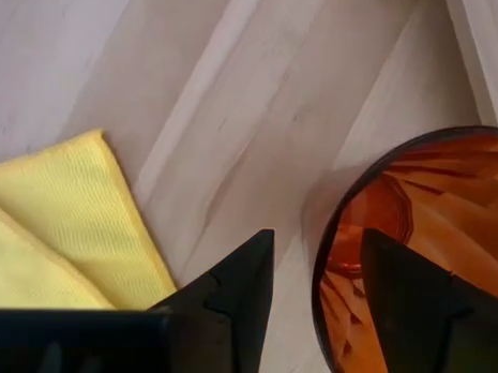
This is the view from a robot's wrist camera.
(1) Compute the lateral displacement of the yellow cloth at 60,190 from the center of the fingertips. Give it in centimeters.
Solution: left by 13.3 centimeters
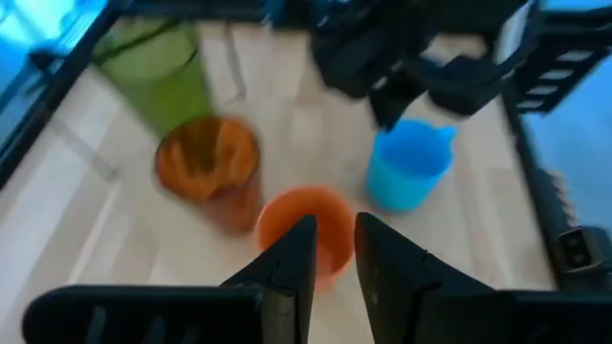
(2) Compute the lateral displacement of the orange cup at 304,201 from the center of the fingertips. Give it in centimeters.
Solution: left by 1.4 centimeters
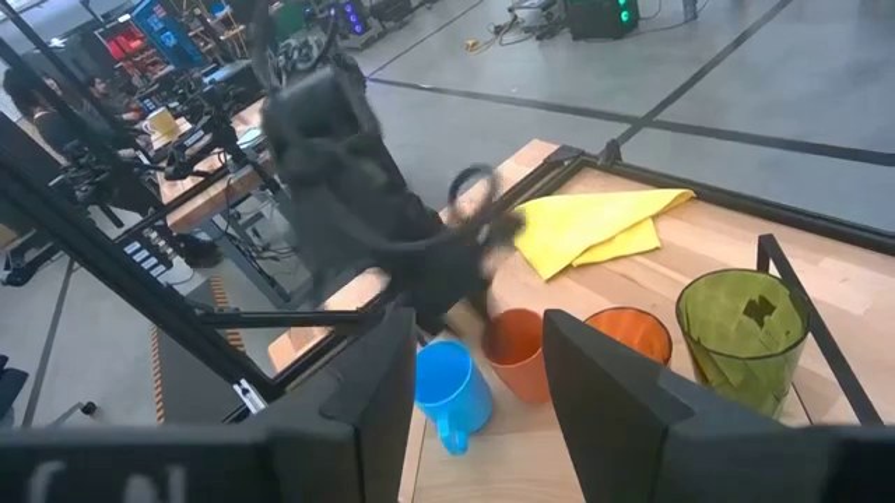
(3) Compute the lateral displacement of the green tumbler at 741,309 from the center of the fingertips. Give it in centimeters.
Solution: right by 24.7 centimeters
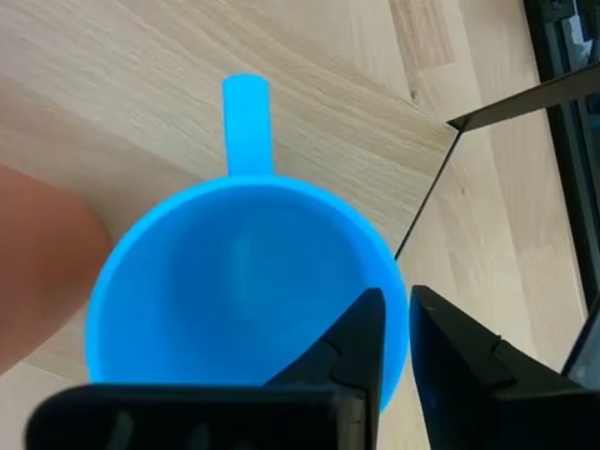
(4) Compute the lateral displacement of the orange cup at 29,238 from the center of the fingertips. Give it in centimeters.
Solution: left by 10.5 centimeters
